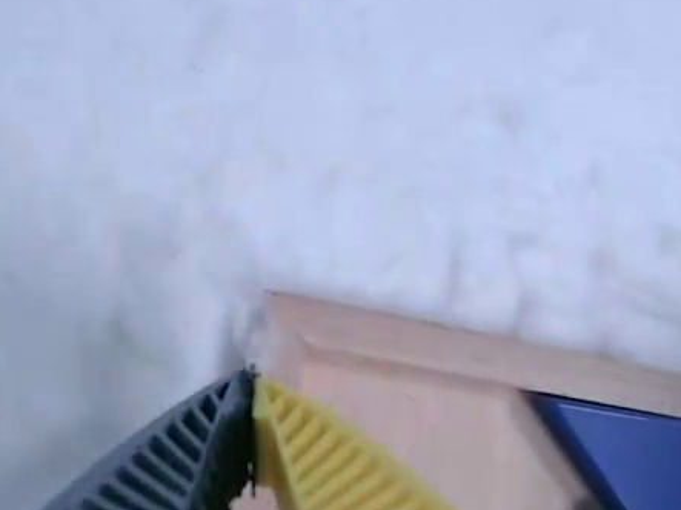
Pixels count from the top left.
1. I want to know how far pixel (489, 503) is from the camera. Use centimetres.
14.1cm
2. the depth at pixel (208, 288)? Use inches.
5.3in
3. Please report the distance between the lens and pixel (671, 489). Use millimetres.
145mm
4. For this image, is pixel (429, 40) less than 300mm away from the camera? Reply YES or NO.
YES
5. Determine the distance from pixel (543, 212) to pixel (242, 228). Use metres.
0.065m
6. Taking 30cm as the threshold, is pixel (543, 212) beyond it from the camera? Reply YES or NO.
NO
